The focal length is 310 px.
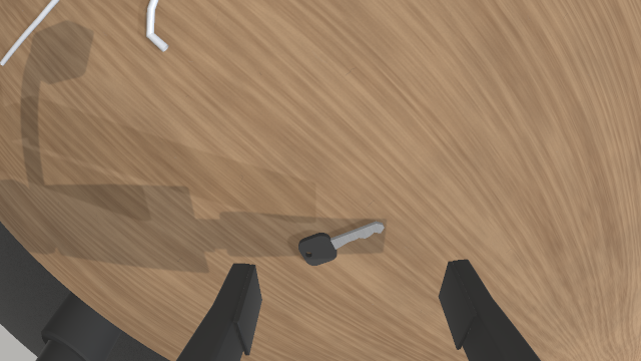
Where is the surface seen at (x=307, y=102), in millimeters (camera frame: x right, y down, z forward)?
(-6, -36, 140)

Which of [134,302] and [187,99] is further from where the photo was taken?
[134,302]

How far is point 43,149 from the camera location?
0.151 m

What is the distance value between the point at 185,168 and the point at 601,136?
257mm

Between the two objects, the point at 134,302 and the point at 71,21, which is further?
the point at 134,302

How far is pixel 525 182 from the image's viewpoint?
0.156 metres

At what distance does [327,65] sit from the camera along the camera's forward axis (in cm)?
13.3

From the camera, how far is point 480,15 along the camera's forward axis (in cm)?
11.9

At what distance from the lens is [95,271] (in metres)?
0.195

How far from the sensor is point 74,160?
6.08 inches

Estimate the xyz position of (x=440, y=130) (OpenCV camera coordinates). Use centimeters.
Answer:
(6.0, -2.5, 14.5)

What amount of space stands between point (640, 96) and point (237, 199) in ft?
0.915

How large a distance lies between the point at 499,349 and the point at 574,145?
138mm

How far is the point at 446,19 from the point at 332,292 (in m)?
0.171

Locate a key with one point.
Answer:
(329, 245)

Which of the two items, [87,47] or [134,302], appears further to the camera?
[134,302]

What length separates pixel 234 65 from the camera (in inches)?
5.23

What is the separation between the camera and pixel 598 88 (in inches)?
5.04
